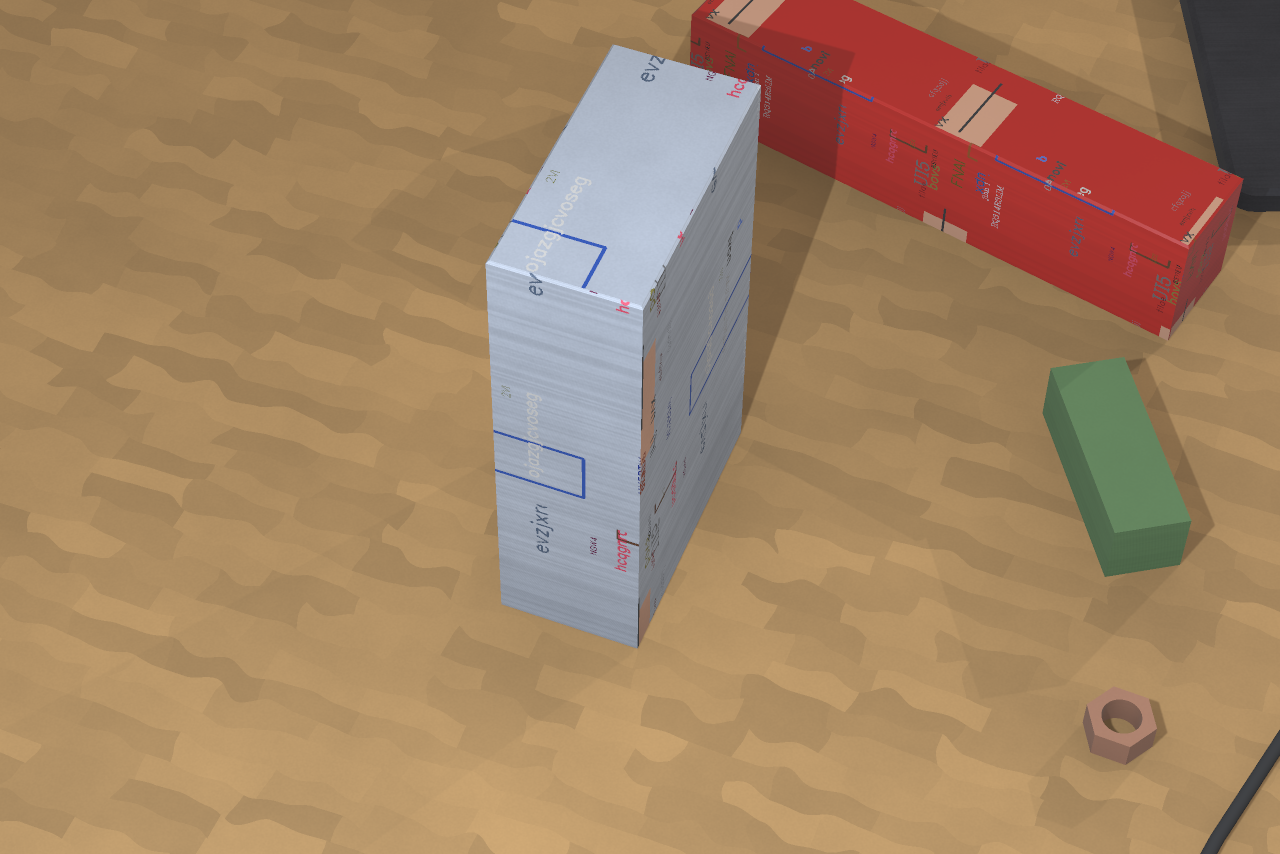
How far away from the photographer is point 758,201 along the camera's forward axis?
1018mm

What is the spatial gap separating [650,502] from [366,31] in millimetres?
300

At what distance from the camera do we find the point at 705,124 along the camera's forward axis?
2.675 ft

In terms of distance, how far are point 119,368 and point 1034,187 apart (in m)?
0.315

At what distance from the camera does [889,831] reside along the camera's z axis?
85.3cm

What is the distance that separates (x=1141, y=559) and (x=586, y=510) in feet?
0.612

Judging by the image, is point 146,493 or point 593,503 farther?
point 146,493

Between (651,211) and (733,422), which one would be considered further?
(733,422)

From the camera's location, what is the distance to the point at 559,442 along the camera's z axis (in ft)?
2.720

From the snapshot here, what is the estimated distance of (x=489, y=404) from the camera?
0.957m

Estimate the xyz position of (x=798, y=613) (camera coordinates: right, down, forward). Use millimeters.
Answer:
(50, 59, 903)

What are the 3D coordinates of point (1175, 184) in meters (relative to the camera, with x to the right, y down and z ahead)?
(0.180, -0.081, 0.959)

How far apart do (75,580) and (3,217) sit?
6.49 inches

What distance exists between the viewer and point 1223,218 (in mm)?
964

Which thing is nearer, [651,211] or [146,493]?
[651,211]

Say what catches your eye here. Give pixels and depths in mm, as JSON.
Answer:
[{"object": "nut", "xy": [1123, 710], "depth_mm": 876}, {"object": "block", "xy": [1115, 467], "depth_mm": 913}]

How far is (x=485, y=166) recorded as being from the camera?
1028mm

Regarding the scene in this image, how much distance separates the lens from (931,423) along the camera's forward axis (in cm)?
95.4
